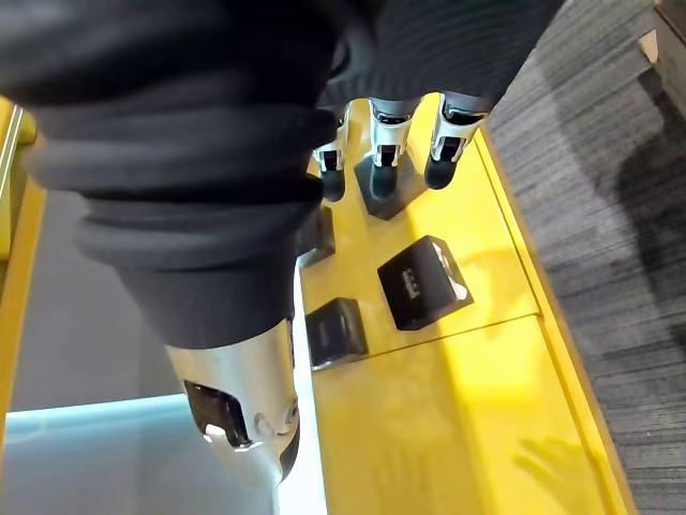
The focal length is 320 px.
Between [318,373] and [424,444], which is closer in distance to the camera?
[424,444]

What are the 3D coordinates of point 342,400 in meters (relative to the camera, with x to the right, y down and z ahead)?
(0.013, 0.243, 0.604)

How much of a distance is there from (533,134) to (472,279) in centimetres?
38.7

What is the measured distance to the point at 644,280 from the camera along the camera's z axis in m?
0.485

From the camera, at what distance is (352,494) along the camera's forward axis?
56.4cm

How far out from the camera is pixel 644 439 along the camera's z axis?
0.459 metres

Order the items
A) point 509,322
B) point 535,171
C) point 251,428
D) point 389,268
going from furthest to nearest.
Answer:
point 535,171
point 389,268
point 509,322
point 251,428

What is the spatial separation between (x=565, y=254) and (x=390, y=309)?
0.334 m

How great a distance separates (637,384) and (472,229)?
34.1 cm

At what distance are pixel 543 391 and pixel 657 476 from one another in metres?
0.275

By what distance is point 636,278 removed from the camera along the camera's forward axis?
49.3cm

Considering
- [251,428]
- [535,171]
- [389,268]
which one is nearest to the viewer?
[251,428]

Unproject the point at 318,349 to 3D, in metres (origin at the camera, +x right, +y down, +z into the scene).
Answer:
(-0.030, 0.145, 0.593)

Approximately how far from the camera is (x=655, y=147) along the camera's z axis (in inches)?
19.44

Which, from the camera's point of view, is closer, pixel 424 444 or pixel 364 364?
pixel 424 444

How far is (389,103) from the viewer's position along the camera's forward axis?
12.6 cm

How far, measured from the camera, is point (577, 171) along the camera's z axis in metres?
0.567

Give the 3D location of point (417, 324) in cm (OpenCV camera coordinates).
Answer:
(11.9, 7.9, 46.9)

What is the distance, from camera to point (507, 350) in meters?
0.401

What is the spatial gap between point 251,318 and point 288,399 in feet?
0.105

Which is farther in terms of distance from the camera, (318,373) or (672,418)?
(318,373)

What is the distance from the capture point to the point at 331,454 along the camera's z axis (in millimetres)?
610

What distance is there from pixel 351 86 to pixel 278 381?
73mm
